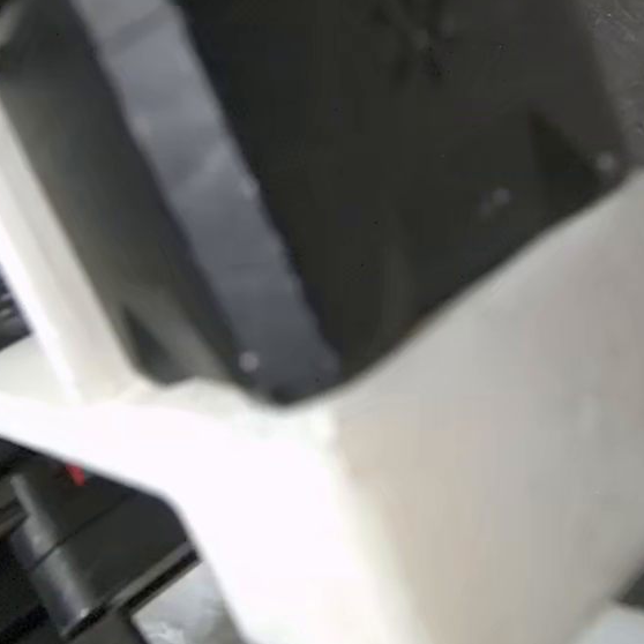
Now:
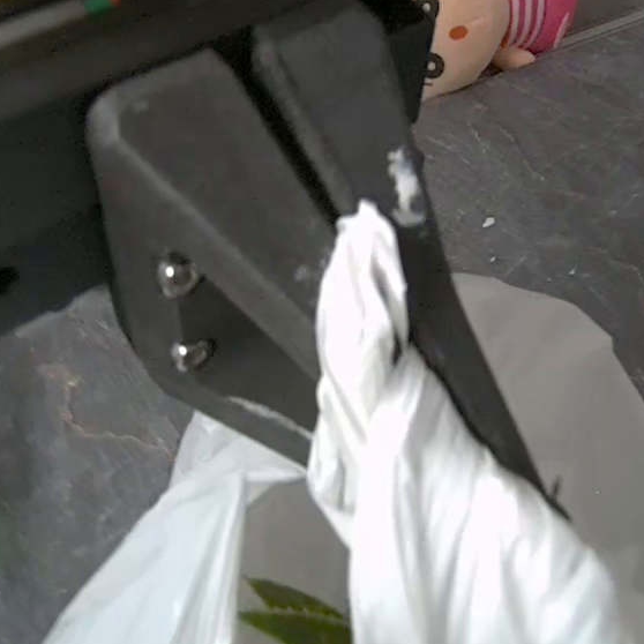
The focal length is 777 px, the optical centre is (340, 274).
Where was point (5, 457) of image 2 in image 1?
out of view
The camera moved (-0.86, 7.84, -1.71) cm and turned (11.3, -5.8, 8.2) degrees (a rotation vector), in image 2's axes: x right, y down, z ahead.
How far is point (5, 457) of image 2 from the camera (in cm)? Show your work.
Match in image 1: out of view, so can't triangulate
Estimated depth ≈ 50.0 cm
